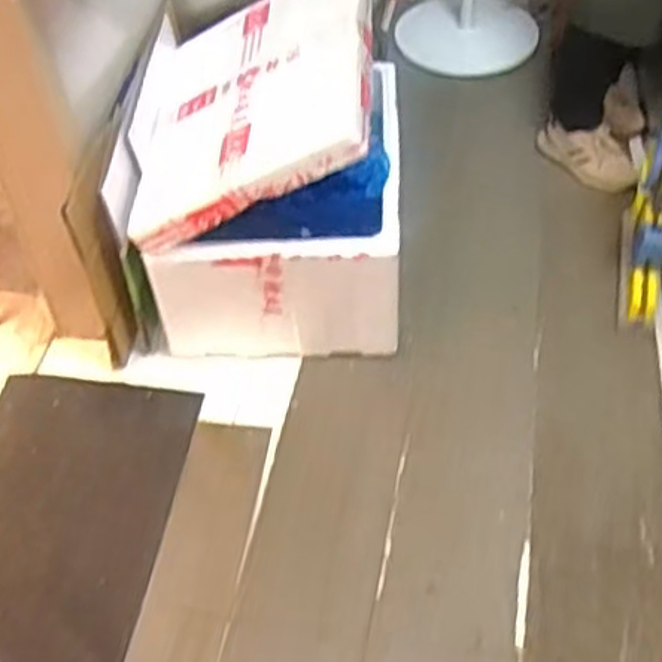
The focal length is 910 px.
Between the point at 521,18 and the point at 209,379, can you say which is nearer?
the point at 209,379

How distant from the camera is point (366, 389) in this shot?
1.71 meters

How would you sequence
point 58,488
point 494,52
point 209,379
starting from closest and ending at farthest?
1. point 58,488
2. point 209,379
3. point 494,52

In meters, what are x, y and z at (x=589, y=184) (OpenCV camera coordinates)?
(0.589, -0.335, 2.069)

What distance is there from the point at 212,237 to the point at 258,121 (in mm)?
210

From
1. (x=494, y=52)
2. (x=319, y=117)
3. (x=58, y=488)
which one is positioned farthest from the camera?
(x=494, y=52)

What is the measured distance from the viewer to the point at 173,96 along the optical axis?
5.832 ft

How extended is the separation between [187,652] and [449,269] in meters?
0.93

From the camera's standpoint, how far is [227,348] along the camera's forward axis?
1812 mm

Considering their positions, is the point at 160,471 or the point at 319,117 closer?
the point at 319,117

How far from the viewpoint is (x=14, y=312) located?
6.069 feet

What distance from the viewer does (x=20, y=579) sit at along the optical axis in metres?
1.47

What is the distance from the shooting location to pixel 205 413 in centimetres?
171.4

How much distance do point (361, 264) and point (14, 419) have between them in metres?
0.71

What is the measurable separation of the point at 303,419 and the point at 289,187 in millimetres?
460

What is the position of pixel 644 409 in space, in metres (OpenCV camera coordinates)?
(0.580, 0.144, 1.685)

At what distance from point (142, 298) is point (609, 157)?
43.34 inches

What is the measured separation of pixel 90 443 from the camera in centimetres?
166.0

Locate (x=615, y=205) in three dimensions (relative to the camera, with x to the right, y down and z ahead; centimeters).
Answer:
(63.1, -28.0, 202.0)

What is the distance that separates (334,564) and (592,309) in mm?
753

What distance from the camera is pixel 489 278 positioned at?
6.234 feet

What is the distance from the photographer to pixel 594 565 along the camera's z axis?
1.47 m

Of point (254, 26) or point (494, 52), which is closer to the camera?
point (254, 26)
